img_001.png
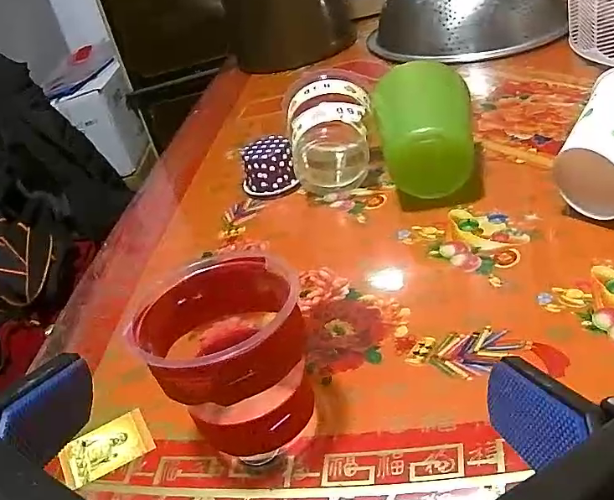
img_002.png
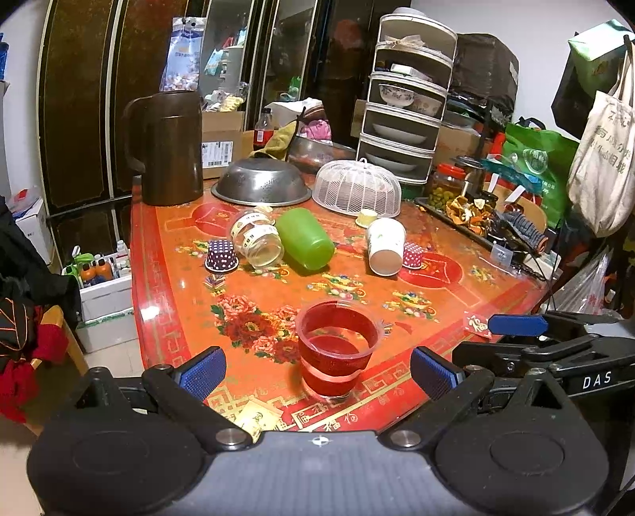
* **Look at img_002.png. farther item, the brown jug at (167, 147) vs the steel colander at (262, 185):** The steel colander.
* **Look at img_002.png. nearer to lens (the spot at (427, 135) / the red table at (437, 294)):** The red table at (437, 294).
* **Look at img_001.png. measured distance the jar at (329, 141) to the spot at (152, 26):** 104.4 cm.
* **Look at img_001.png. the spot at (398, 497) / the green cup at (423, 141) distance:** 21.5 cm.
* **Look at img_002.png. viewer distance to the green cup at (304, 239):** 40.4 cm.
